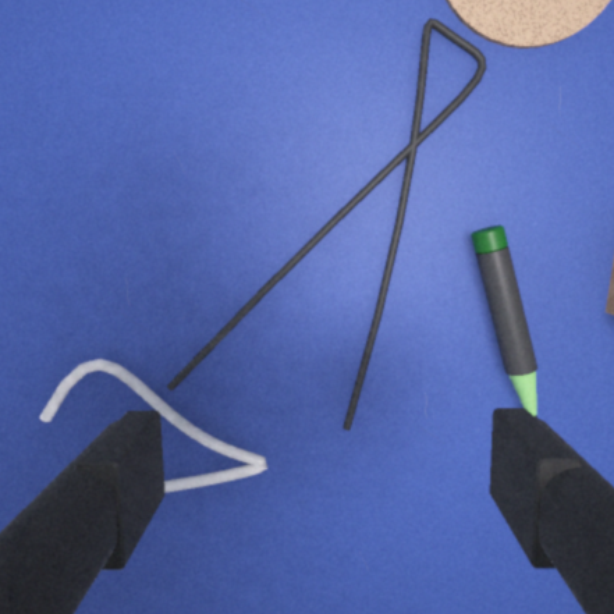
Could you figure out which of the surface at 345,554 and the surface at 313,29 is farther away? Answer in JSON.
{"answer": "surface at 345,554"}
Could you figure out which of the surface at 59,469 and the marker near 507,312 is farther away? Answer in JSON.
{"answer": "surface at 59,469"}
Tell me the distance between the camera and the surface at 546,266. Give it in cm. Answer in JSON.
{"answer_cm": 26.0}
Does the surface at 529,307 sit beyond the 66 centimeters mark from the camera? Answer in JSON.
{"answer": false}
I'd like the distance from the camera to the surface at 340,113. Give it in cm. Answer in JSON.
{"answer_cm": 24.7}
Would you say the surface at 66,176 lies more than 16 centimeters from where the camera is? Answer in JSON.
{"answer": true}
